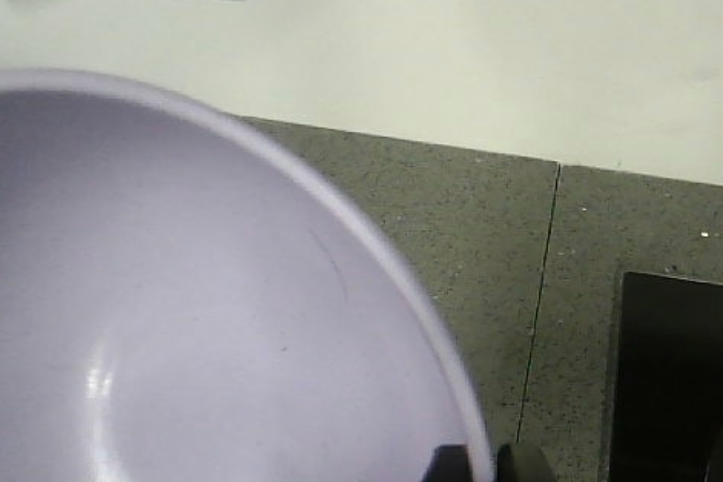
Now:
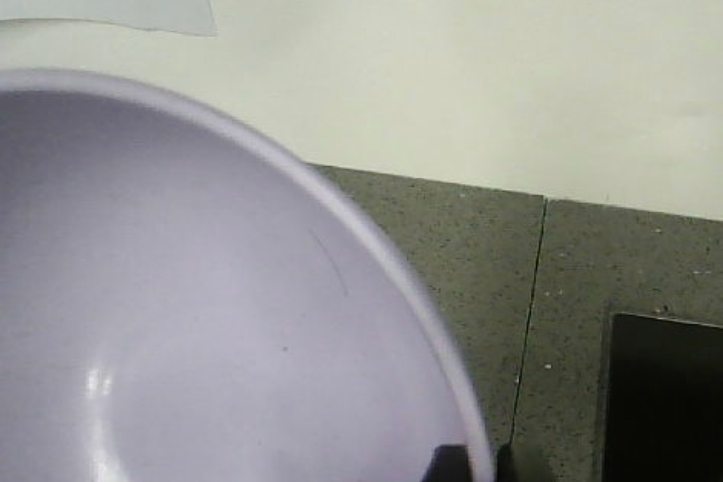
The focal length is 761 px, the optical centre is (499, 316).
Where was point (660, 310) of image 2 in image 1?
[670, 270]
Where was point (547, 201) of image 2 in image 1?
[560, 167]
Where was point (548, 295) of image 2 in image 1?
[561, 254]
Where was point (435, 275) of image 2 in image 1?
[452, 235]
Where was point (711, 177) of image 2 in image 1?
[720, 142]
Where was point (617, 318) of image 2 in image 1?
[628, 276]
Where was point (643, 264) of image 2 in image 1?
[653, 227]
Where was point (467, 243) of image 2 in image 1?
[483, 205]
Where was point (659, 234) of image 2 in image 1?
[668, 198]
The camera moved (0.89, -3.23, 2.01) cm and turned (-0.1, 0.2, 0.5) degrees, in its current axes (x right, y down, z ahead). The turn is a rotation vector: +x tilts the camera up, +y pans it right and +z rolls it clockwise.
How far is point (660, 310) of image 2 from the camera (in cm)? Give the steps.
In image 1: (670, 270)
Lens distortion: small
Corrected for the turn = (670, 270) rotated by (0.1, -0.2, -0.5) degrees = (667, 267)
Disparity in y = 267 - 310 = -43 px
Pixels from centre = 267 - 316 = -49 px
Depth = (focal length * move down - pixels from centre * move ahead) / disparity = (761 * (-3.23) - (-49) * 2.01) / (-43) = (-2458.03 - (-98.49)) / (-43) = -2359.54 / (-43) = 54.9 cm
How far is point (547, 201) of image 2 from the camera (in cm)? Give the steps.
In image 1: (560, 167)
Lens distortion: small
Corrected for the turn = (560, 167) rotated by (0.1, -0.2, -0.5) degrees = (556, 165)
Disparity in y = 165 - 201 = -36 px
Pixels from centre = 165 - 316 = -151 px
Depth = (focal length * move down - pixels from centre * move ahead) / disparity = (761 * (-3.23) - (-151) * 2.01) / (-36) = (-2458.03 - (-303.51)) / (-36) = -2154.52 / (-36) = 59.8 cm
